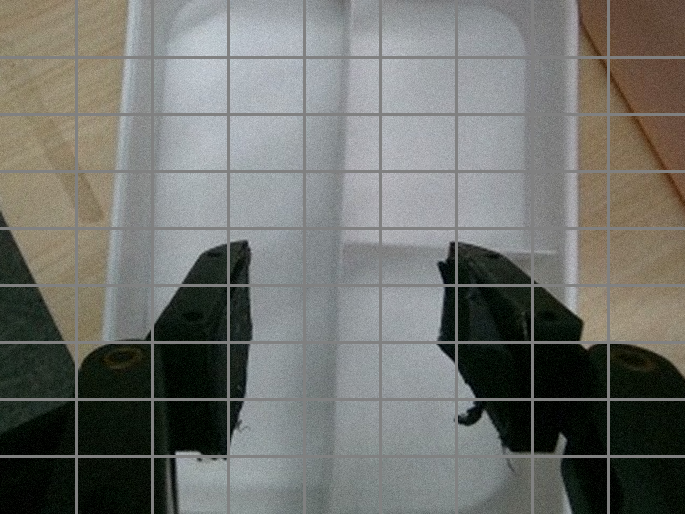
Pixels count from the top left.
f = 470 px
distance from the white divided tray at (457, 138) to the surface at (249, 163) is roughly 8 cm
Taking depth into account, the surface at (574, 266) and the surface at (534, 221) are 3 cm apart.
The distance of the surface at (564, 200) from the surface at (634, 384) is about 11 cm.
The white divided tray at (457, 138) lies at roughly 19 cm from the camera.
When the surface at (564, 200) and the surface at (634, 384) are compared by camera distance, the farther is the surface at (564, 200).
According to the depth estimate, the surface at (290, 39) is 19 cm from the camera.
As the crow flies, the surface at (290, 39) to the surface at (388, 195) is 8 cm.
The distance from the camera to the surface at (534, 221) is 18 cm.
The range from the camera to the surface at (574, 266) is 16 cm.
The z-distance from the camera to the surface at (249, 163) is 18 cm.
